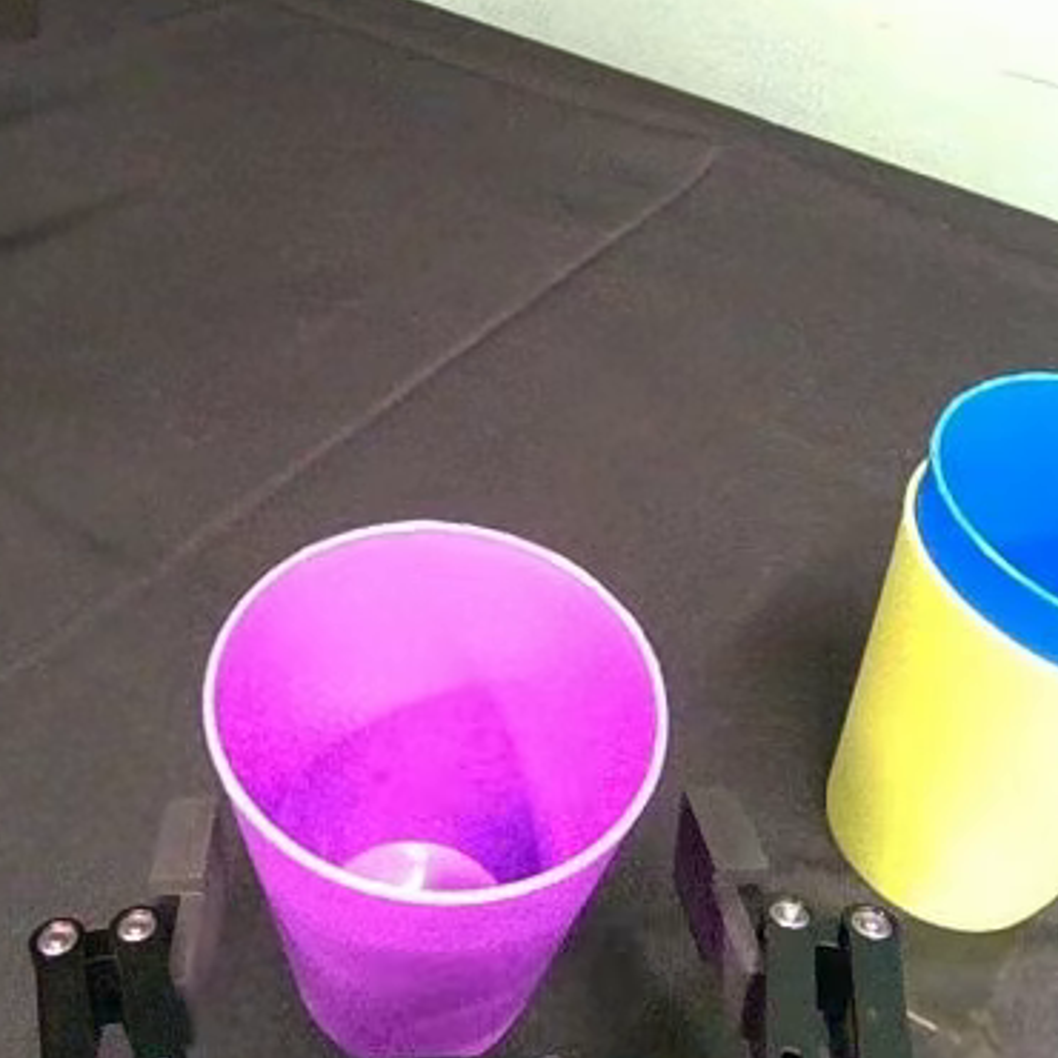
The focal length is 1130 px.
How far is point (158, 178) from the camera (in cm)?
43.1
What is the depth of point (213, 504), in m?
0.300
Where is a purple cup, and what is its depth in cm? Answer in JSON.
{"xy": [436, 704], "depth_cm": 20.1}
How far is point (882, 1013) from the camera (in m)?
0.140
